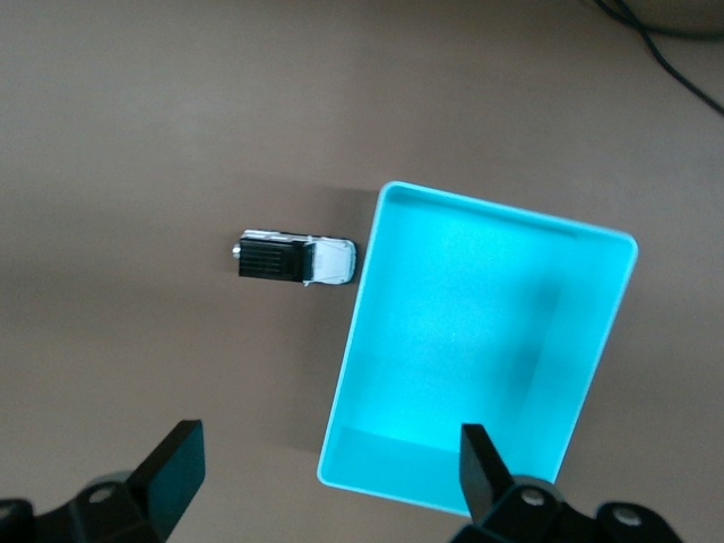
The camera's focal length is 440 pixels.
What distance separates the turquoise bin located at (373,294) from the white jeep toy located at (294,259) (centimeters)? 9.2
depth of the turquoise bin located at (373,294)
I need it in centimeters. 43.8
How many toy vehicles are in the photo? One
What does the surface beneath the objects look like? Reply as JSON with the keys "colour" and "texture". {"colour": "greyish brown", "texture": "smooth and plain"}
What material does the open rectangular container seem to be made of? Plastic
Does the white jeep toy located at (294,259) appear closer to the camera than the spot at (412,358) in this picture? Yes
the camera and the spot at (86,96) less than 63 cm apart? Yes
